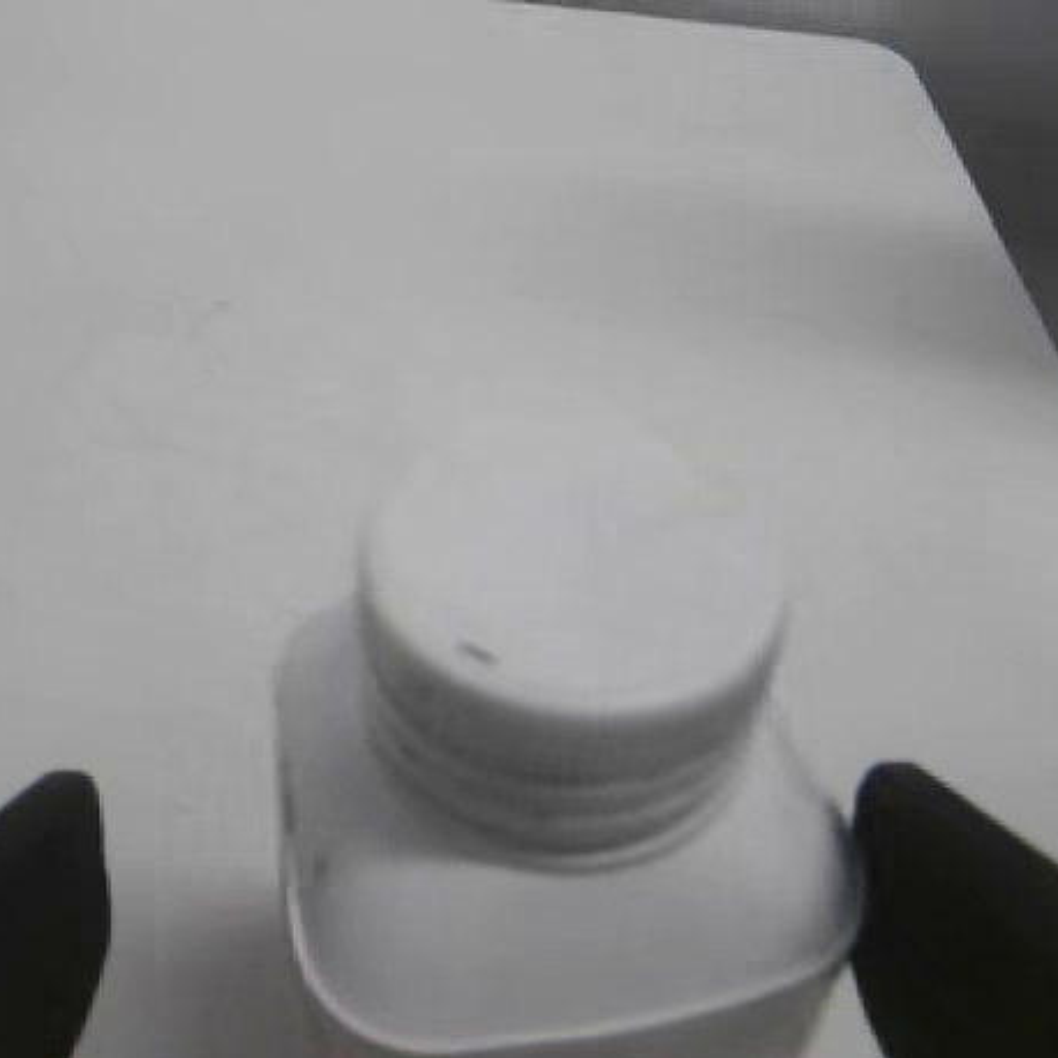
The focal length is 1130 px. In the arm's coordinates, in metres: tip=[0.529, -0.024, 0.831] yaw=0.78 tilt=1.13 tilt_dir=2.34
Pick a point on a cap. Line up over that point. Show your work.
Cap: pixel (569, 606)
Spot straight below the gripper: (476, 852)
Error right in the picture ≈ 0.006 m
Error up in the picture ≈ 0.005 m
Picture right, in the arm's axes = (cos(yaw), sin(yaw)) = (cos(0.78), sin(0.78)) = (0.711, 0.703)
Picture up, in the arm's axes = (-sin(yaw), cos(yaw)) = (-0.703, 0.711)
Move = error right * picture right + error up * picture up = 0.006 * (0.711, 0.703) + 0.005 * (-0.703, 0.711) = (0.001, 0.008) m
New position = tip + move = (0.529, -0.024) + (0.001, 0.008) = (0.530, -0.016) m
Length of the move = sqrt(0.001^2 + 0.008^2) = 0.008 m
Lined up already (within 0.02 m)? 0.008 < 0.02, so yes
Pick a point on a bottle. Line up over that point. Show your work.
Bottle: pixel (564, 922)
Spot straight below the gripper: (476, 852)
Error right in the picture ≈ 0.007 m
Error up in the picture ≈ -0.014 m
Picture right, in the arm's axes = (cos(yaw), sin(yaw)) = (cos(0.78), sin(0.78)) = (0.711, 0.703)
Picture up, in the arm's axes = (-sin(yaw), cos(yaw)) = (-0.703, 0.711)
Move = error right * picture right + error up * picture up = 0.007 * (0.711, 0.703) + (-0.014) * (-0.703, 0.711) = (0.015, -0.005) m
New position = tip + move = (0.529, -0.024) + (0.015, -0.005) = (0.544, -0.029) m
Length of the move = sqrt(0.015^2 + (-0.005)^2) = 0.016 m
Lined up already (within 0.02 m)? 0.016 < 0.02, so yes
